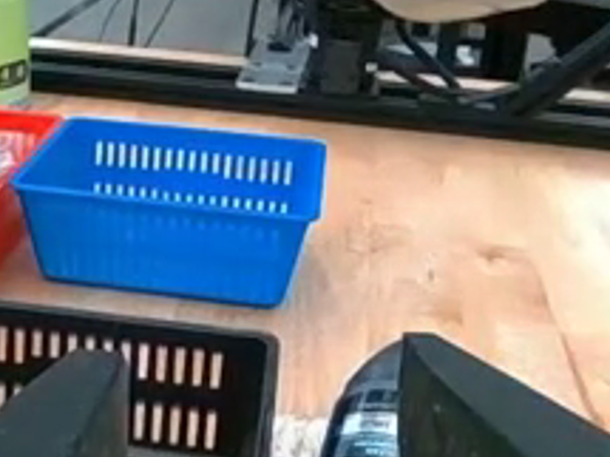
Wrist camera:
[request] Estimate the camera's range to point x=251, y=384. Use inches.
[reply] approx. 13.6 in
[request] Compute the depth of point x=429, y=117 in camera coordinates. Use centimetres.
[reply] approx. 77.1 cm
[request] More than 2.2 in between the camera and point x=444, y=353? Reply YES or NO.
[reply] YES
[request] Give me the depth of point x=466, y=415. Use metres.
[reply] approx. 0.089 m
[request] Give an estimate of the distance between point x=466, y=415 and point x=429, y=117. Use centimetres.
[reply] approx. 69.6 cm
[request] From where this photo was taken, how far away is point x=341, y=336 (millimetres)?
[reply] approx. 460 mm
